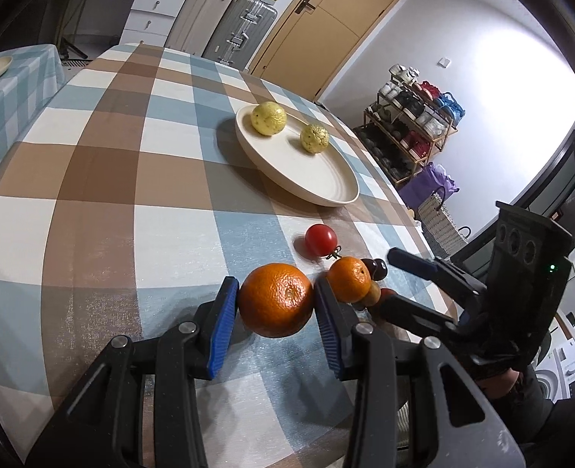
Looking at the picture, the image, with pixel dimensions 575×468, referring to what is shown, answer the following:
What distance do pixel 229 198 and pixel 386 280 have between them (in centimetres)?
24.3

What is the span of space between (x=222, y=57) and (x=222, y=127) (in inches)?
66.13

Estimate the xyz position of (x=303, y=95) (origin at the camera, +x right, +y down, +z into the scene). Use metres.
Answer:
(0.229, -1.837, 2.709)

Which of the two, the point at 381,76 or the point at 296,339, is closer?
the point at 296,339

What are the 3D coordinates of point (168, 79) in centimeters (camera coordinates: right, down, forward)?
(-20.7, -27.1, 30.6)

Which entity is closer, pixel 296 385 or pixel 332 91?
pixel 296 385

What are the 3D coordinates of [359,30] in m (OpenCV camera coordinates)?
(0.963, -2.555, 2.012)

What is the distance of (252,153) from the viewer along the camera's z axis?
0.255 m

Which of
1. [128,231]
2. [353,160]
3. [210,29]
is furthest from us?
[210,29]

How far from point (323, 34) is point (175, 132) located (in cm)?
289.9

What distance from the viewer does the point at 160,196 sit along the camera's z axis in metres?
0.184

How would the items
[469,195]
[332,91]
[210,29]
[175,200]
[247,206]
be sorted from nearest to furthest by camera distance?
1. [175,200]
2. [247,206]
3. [210,29]
4. [469,195]
5. [332,91]

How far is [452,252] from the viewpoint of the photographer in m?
1.242

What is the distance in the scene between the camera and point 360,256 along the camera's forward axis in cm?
30.5

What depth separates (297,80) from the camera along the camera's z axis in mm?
2489

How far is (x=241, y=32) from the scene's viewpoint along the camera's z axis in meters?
1.252

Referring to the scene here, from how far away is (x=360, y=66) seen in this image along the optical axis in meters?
2.343

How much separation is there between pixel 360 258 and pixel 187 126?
0.287 meters

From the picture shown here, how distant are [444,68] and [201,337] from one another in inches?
106.93

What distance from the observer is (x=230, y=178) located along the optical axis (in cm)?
24.7

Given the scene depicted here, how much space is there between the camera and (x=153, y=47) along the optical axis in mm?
366

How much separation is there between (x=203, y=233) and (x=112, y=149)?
13.5 cm
